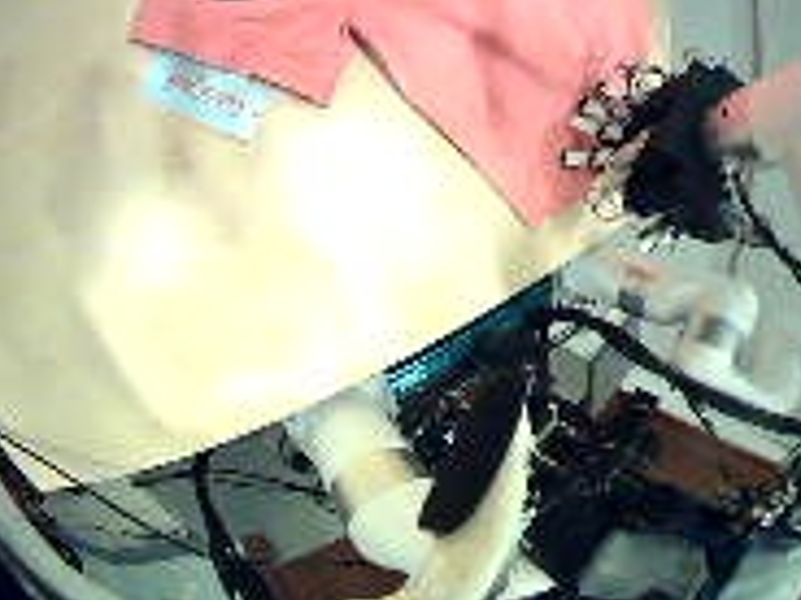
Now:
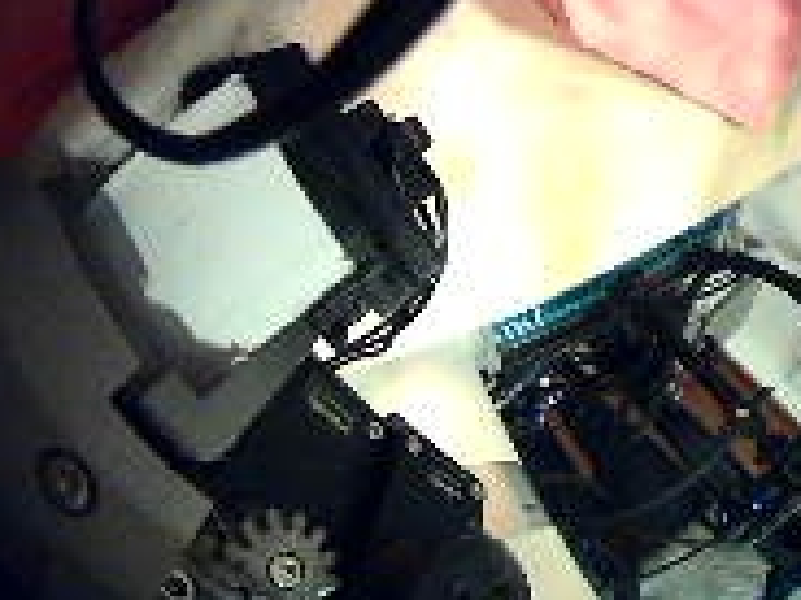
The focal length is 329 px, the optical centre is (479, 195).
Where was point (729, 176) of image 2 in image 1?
[531, 254]
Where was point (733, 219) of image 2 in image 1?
[561, 283]
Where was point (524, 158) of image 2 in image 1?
[385, 274]
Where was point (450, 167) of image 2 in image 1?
[347, 283]
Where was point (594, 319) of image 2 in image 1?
[463, 371]
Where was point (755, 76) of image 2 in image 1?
[538, 196]
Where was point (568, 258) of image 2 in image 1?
[421, 325]
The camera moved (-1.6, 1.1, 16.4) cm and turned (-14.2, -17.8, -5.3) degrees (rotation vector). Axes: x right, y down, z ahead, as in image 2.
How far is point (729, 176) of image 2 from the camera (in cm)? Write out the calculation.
In image 1: (531, 254)
Lens distortion: too large to triangulate
Depth ≈ 24.4 cm
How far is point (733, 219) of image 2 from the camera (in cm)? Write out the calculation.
In image 1: (561, 283)
Lens distortion: too large to triangulate
Depth ≈ 35.4 cm
